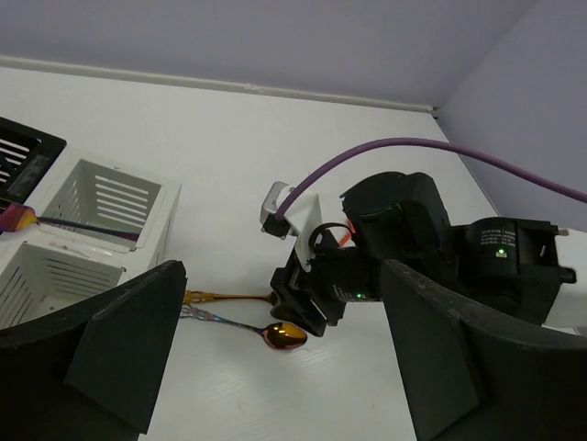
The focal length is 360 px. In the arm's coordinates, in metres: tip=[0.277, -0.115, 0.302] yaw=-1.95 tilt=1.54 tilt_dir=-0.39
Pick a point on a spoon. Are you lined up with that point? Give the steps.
Spoon: at (280, 335)
Where the gripper would land if lowered vertically: (183, 402)
Error right in the picture ≈ 0.097 m
Error up in the picture ≈ 0.076 m
Picture right, in the arm's axes = (cos(yaw), sin(yaw)) = (cos(-1.95), sin(-1.95)) = (-0.370, -0.929)
Picture up, in the arm's axes = (-sin(yaw), cos(yaw)) = (0.929, -0.370)
Move = error right × picture right + error up × picture up = 0.097 × (-0.370, -0.929) + 0.076 × (0.929, -0.370) = (0.035, -0.118) m
New position = tip + move = (0.277, -0.115) + (0.035, -0.118) = (0.312, -0.233) m
Distance to move = √(0.035² + (-0.118)²) = 0.123 m
Lined up (within 0.02 m)? 0.123 ≥ 0.02, so no
